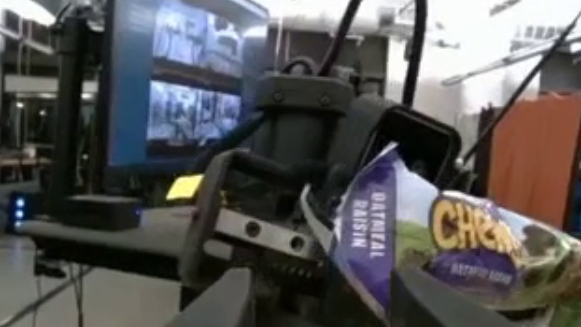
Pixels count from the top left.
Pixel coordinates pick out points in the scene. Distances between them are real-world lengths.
- measured distance pixel (124, 251) to pixel (144, 79): 12.0 inches.
- distance from pixel (451, 71) to pixel (28, 144): 147.7 inches.
- pixel (152, 258) distance from viewpoint: 39.9 inches.
